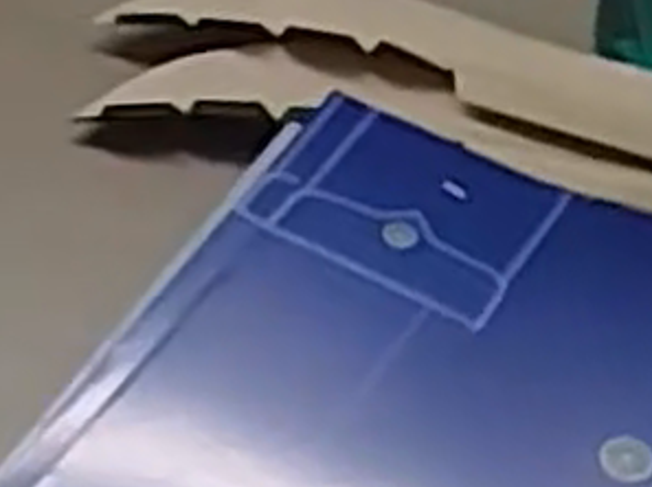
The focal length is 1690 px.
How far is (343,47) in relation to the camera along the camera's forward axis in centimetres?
68.7

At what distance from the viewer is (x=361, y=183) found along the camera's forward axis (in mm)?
569

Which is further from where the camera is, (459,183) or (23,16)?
(23,16)

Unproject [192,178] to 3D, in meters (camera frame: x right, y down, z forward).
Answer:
(-0.053, -0.025, 0.664)

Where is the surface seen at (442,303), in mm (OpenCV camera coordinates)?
(37, 19, 536)

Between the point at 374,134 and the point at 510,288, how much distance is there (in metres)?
0.082

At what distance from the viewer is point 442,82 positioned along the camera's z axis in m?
0.687

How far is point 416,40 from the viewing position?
68.8 cm

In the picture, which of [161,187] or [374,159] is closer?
[374,159]

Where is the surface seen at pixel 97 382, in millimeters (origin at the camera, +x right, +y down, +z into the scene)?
(-70, 43, 520)

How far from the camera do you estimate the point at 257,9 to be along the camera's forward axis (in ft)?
2.286

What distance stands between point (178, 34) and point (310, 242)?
17.8 centimetres

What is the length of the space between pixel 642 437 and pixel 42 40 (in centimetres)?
33.8

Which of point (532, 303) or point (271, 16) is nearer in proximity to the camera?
point (532, 303)

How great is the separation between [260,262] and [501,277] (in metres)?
0.079

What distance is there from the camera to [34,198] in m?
0.667

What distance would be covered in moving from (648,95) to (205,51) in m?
0.182

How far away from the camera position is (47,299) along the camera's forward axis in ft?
2.055

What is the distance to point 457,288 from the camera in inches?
21.24

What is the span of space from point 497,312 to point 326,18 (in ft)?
0.649

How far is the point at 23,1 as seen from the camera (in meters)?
0.737
